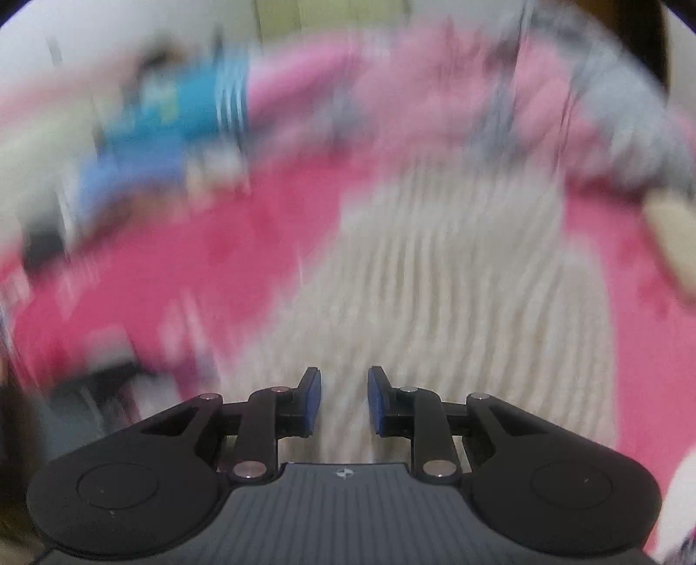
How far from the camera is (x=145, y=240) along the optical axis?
0.491m

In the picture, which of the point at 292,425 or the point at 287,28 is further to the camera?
the point at 287,28

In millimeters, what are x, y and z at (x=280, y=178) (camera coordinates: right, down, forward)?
(-128, -243, 612)

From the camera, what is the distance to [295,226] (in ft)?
1.489

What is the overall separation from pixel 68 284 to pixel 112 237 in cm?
16.0

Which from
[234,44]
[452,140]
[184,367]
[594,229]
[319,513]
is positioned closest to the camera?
[319,513]

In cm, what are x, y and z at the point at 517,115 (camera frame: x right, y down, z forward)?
(31.1, -33.1, 45.3)

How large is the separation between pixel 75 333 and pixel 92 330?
3.5 cm

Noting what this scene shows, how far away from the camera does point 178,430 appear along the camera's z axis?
74 mm

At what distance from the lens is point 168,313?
12.84 inches

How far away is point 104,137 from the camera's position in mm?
653

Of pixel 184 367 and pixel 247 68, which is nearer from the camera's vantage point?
pixel 184 367

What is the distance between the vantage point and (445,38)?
0.568 m

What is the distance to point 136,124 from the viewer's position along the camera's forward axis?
636mm

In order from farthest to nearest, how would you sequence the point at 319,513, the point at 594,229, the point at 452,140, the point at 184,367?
the point at 452,140 > the point at 594,229 > the point at 184,367 > the point at 319,513

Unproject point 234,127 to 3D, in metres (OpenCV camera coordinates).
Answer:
(-0.263, -0.413, 0.667)

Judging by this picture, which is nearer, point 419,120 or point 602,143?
point 602,143

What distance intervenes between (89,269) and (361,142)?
596mm

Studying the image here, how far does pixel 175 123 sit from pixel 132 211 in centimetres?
26.3

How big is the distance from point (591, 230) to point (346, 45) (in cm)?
70.7

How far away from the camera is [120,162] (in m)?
0.515

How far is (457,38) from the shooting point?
1.832ft

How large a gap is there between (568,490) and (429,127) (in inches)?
25.04
